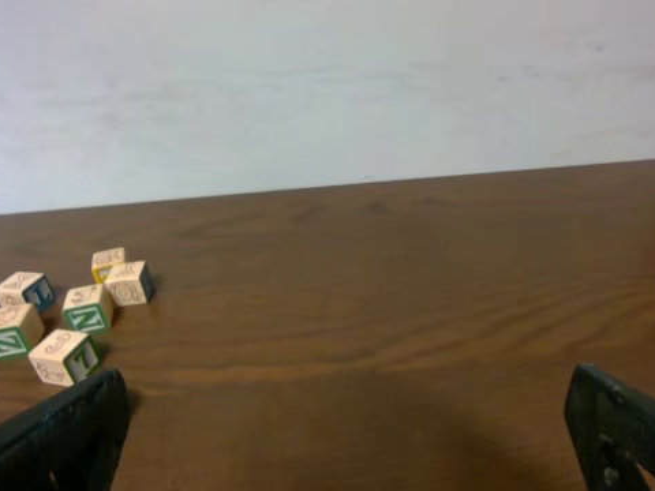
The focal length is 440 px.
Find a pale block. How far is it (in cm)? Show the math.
Position in the image: (128, 281)
Edge pixels: (127, 264), (132, 304)
Size in pixels = √((132 - 127)² + (304 - 264)²) = 40 px
Real size ≈ 3.8 cm
Distance = focal length × real size / size in pixels = 440 × 3.8 / 40 = 41.8 cm
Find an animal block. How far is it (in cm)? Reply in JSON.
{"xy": [64, 356], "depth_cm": 31.1}
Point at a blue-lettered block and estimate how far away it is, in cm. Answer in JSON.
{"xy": [25, 288], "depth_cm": 38.8}
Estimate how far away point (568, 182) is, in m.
0.591
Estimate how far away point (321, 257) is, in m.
0.464
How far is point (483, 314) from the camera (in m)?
0.372
